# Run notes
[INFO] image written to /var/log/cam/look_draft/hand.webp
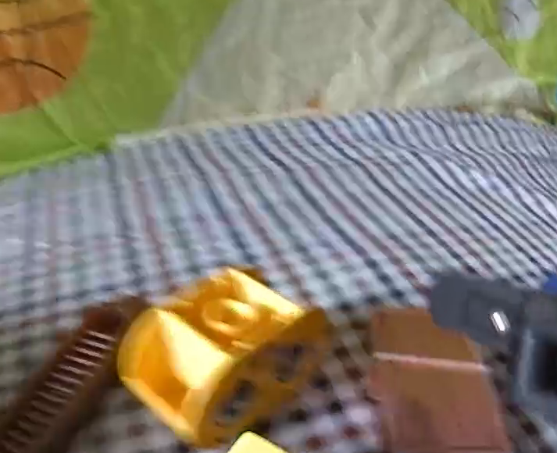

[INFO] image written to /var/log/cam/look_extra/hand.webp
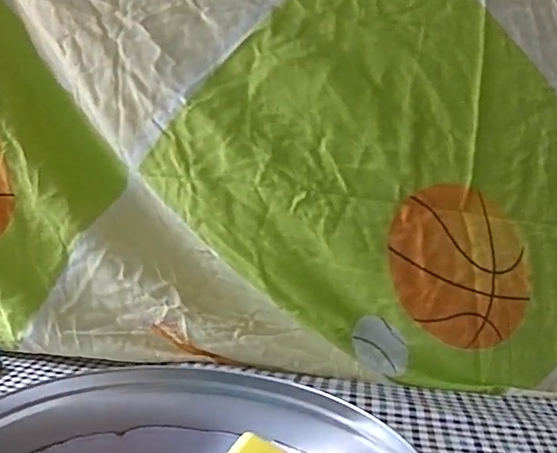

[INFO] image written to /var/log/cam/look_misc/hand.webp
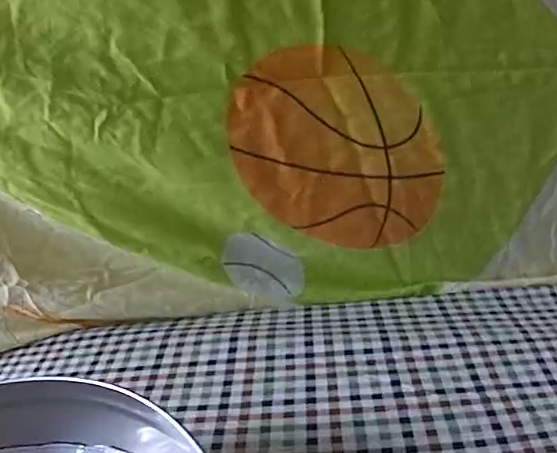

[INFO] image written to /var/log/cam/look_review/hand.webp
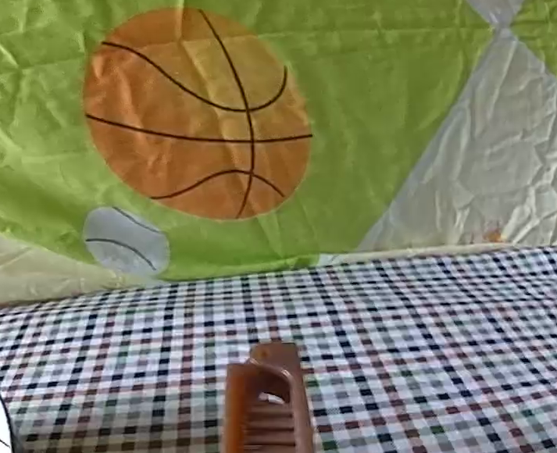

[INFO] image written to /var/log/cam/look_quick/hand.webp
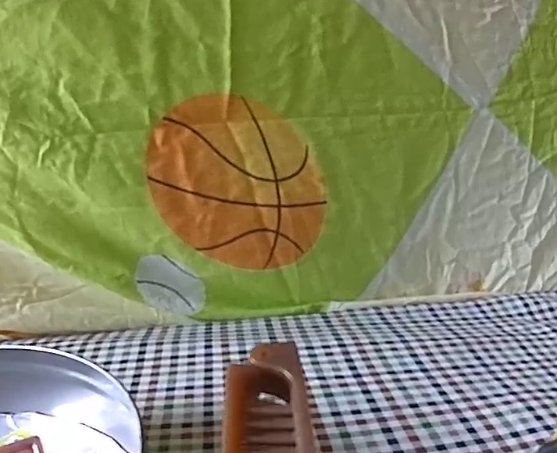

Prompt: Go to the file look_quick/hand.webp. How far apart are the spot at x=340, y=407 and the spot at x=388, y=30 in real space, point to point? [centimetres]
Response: 32.6

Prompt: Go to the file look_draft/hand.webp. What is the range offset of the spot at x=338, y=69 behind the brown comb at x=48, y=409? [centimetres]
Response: 26.9

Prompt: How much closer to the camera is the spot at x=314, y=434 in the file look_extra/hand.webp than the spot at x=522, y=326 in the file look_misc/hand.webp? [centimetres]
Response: 5.0

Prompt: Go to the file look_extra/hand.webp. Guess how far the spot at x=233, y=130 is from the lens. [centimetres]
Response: 42.1

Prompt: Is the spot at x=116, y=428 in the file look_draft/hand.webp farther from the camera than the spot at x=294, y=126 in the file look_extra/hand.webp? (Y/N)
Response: N.

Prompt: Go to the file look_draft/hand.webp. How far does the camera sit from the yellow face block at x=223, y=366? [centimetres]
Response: 12.1

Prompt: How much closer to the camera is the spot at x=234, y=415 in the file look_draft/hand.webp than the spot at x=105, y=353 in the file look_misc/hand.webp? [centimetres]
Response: 22.0

